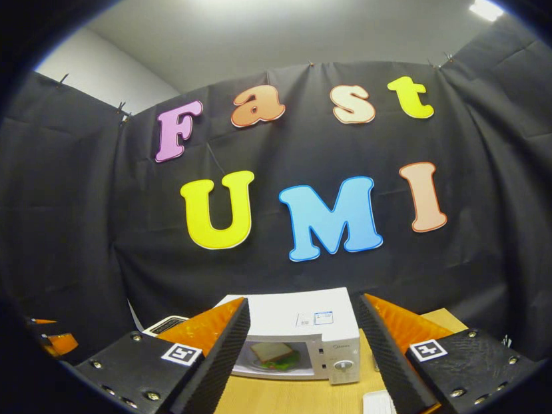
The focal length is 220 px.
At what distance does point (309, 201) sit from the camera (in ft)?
2.512

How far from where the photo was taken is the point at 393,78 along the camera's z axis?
739 mm

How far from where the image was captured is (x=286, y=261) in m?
0.757

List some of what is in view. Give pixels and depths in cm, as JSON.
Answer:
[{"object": "plate", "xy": [258, 365], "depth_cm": 47.3}]

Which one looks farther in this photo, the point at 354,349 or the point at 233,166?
the point at 233,166

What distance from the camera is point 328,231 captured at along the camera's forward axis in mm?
746

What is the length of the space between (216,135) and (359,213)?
674 millimetres

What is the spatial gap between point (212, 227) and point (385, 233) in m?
0.654

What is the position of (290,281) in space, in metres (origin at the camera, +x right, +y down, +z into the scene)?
(0.049, 0.316, 0.748)

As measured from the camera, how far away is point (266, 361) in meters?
0.456

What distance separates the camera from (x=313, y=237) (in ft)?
2.490

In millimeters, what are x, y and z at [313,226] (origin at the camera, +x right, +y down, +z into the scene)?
(133, 80, 756)

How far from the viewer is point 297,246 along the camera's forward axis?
0.757 m

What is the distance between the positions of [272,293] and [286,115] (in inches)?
31.37

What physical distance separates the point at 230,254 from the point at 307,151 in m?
0.532

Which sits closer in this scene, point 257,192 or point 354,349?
point 354,349

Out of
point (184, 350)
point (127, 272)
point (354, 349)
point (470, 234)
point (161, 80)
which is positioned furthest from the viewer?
point (161, 80)

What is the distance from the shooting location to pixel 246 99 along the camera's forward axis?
0.816m
